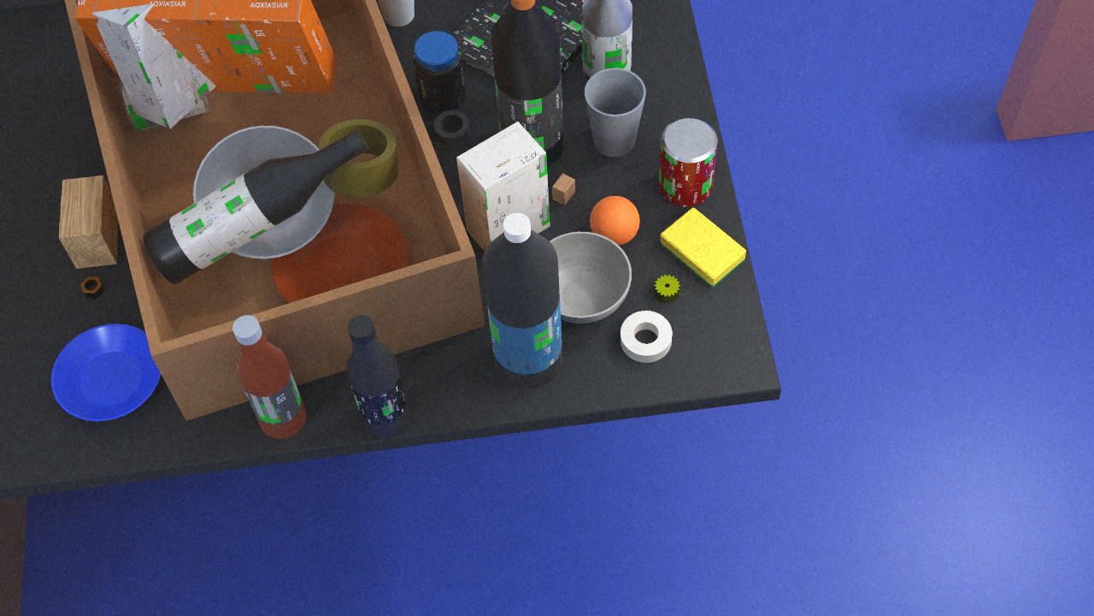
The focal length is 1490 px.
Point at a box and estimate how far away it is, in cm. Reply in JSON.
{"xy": [236, 41], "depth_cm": 192.5}
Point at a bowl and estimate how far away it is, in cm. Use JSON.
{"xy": [591, 276], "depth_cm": 198.0}
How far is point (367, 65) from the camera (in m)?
2.180
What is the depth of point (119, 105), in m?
2.156
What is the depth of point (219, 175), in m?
1.989
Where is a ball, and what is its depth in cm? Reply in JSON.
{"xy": [615, 219], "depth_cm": 195.6}
